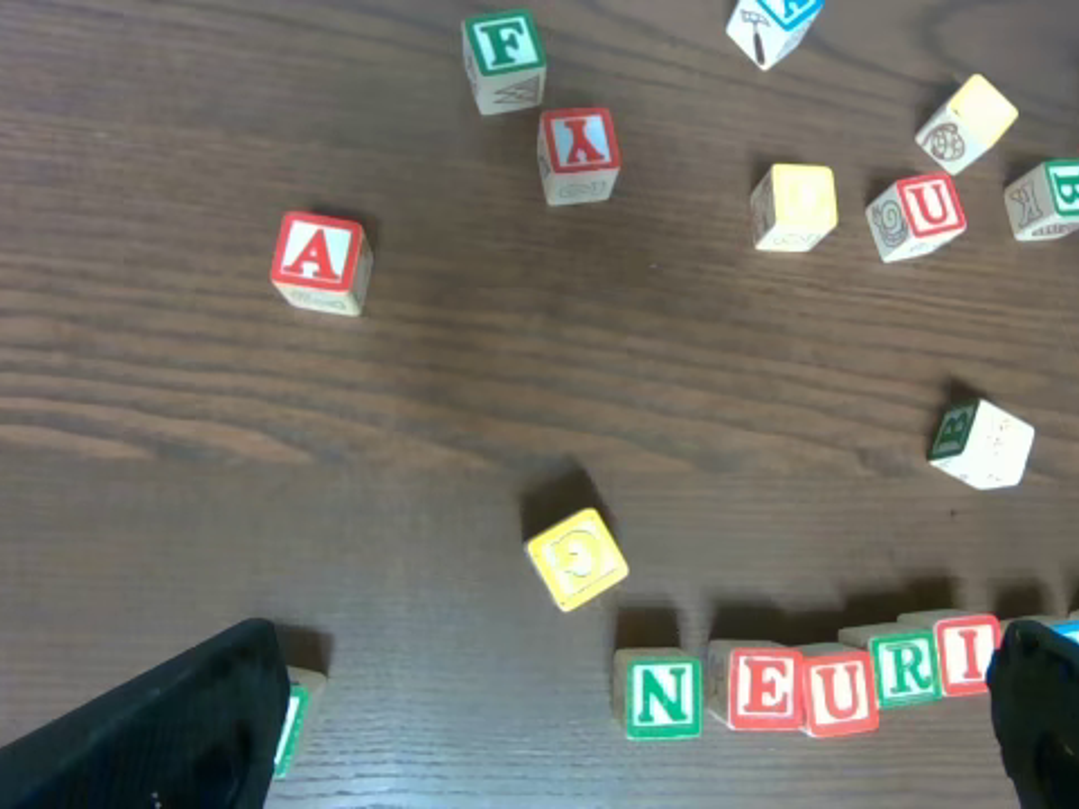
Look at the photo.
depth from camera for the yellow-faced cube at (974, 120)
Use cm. Approximately 35.5 cm
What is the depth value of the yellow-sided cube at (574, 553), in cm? Approximately 28.1 cm
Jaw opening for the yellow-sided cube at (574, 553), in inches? Approximately 1.2 in
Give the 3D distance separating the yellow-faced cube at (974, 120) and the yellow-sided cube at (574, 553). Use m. Approximately 0.283 m
